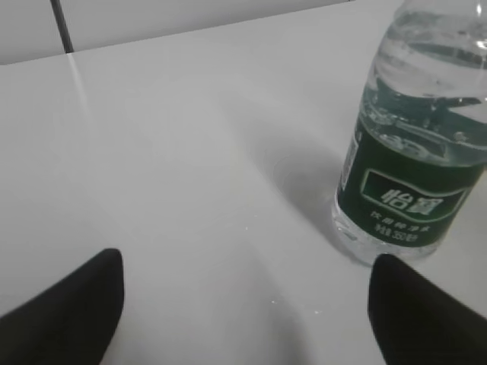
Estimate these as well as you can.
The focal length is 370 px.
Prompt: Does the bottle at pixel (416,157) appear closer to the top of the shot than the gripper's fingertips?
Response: Yep.

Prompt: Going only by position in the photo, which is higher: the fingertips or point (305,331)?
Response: The fingertips.

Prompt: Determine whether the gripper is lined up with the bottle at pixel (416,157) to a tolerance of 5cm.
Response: Nope.

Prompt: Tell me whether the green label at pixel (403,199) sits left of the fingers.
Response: Nope.

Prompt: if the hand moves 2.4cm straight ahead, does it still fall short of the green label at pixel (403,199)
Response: Yep.

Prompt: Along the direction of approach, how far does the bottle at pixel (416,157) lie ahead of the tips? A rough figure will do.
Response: About 3cm.

